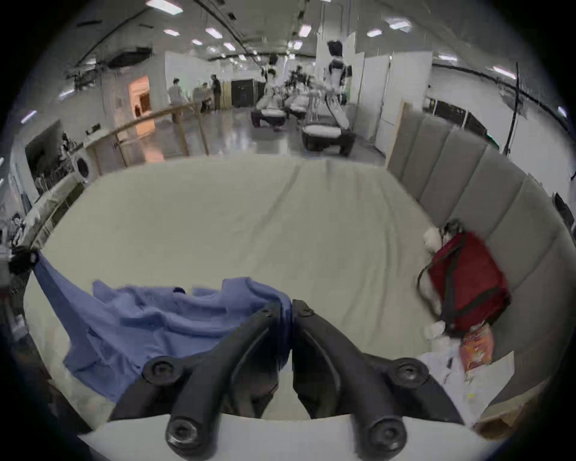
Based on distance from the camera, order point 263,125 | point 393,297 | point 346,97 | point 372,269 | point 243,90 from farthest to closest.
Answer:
point 243,90
point 263,125
point 346,97
point 372,269
point 393,297

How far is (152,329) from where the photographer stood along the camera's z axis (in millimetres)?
160

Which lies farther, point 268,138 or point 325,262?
point 268,138

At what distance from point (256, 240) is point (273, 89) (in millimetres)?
3496

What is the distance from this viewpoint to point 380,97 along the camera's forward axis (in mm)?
2043

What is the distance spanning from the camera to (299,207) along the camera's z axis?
0.480 meters

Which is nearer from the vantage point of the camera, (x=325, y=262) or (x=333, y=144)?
(x=325, y=262)

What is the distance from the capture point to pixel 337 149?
2.003 meters

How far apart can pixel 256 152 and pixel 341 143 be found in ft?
3.606

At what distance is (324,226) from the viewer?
1.411 feet

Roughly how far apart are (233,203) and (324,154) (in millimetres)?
1951

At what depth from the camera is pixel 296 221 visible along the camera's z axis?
43.7 centimetres

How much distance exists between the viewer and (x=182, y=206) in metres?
0.461

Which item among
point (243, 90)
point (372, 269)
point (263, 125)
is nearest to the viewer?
point (372, 269)

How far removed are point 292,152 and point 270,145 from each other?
1.369 feet

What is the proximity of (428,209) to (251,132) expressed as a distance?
3220 mm

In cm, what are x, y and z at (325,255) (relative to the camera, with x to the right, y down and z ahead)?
(8.2, 5.4, 36.4)

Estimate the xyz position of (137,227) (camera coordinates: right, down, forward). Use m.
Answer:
(-0.461, -0.009, 0.387)

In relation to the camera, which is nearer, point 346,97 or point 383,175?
point 383,175

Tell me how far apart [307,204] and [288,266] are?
219 mm

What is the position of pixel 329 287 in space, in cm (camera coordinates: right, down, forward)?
(8.0, 11.0, 31.1)

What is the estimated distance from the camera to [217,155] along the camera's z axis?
0.760m

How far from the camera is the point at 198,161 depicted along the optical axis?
0.721 meters
